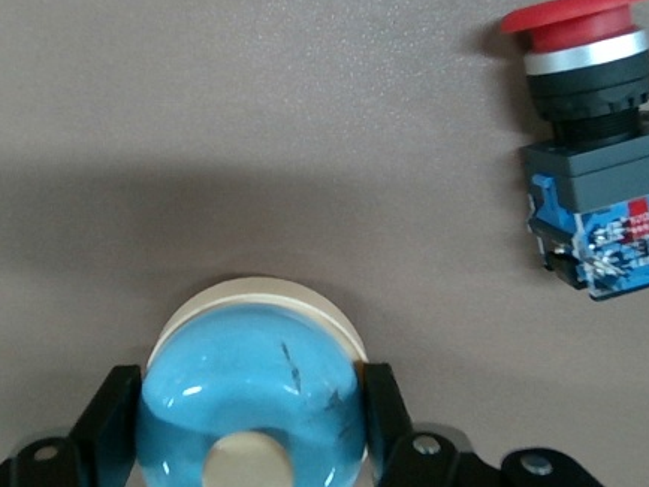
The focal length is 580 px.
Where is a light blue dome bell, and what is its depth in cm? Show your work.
Pixel: (250, 430)
Endpoints: (139, 407), (361, 407)
Size in the image = 361 − 139 = 222 px
True size ≈ 5.2 cm
Depth = focal length × true size ÷ size in the image = 580 × 5.2 ÷ 222 = 13.6 cm
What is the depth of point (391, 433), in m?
0.120
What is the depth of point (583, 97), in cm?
14.2
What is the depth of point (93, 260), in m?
0.172
